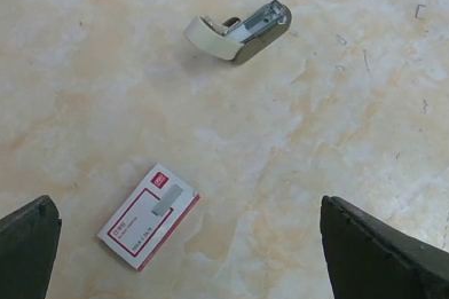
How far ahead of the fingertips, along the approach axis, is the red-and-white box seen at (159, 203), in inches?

Estimated 3.7 inches.

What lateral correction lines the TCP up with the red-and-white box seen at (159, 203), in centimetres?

Approximately 2.1 centimetres to the left.

